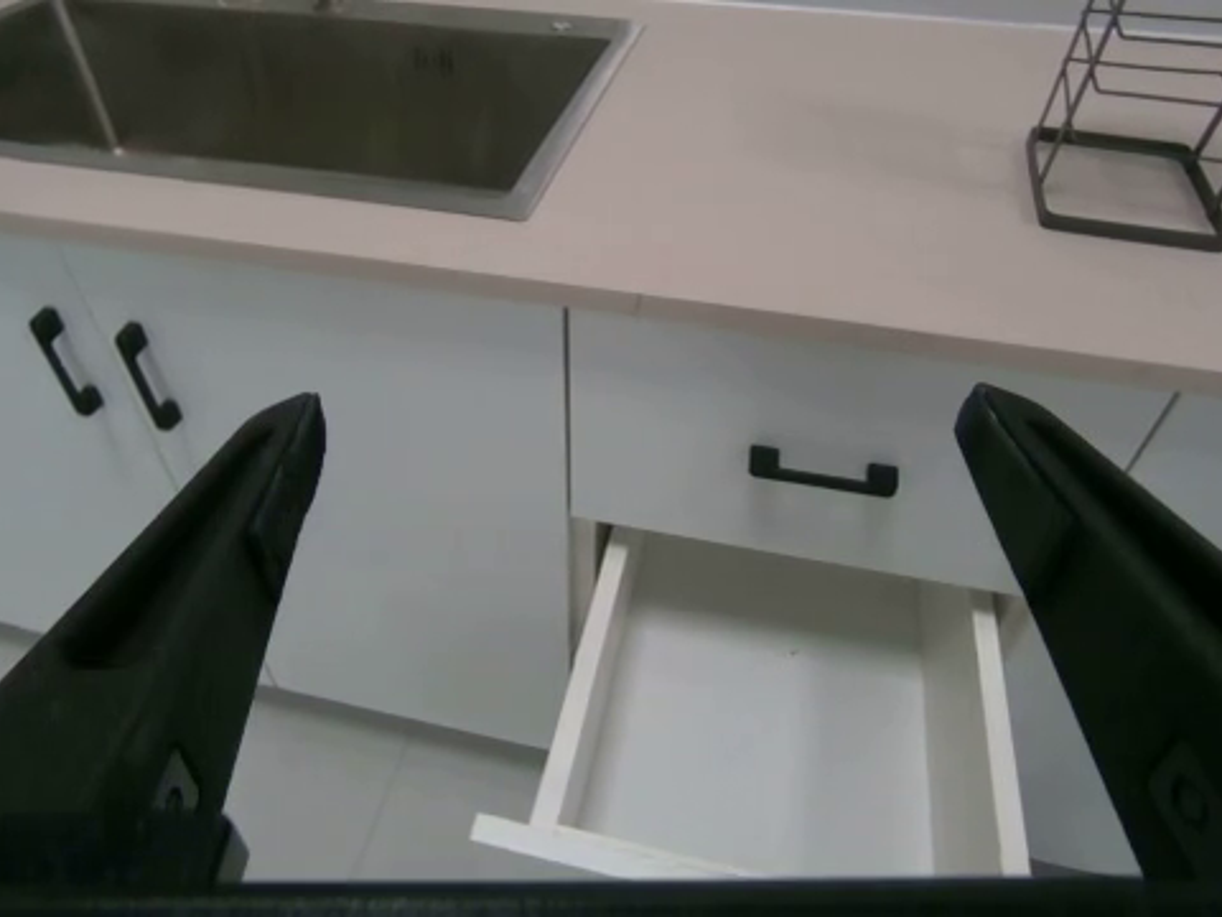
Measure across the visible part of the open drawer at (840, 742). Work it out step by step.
Physical size ≈ 32.5 cm
Edge pixels: (569, 693), (1015, 774)
Size in the image = √((1015 − 569)² + (774 − 693)²) = 453 px
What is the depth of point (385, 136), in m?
0.943
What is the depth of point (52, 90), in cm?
93.5
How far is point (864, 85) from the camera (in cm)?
76.9
